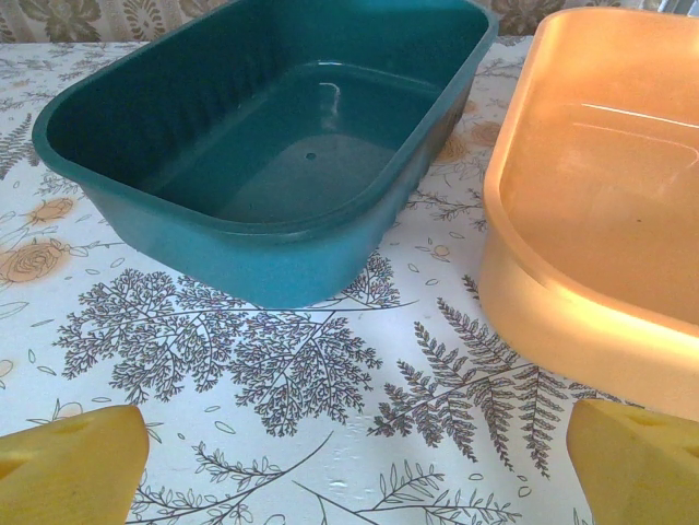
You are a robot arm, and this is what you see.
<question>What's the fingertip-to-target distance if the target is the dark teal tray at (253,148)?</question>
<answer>roughly 0.221m</answer>
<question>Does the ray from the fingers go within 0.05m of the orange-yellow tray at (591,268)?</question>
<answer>no</answer>
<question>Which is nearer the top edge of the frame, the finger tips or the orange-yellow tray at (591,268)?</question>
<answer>the orange-yellow tray at (591,268)</answer>
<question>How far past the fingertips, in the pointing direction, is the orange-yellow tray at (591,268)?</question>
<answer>roughly 0.118m</answer>
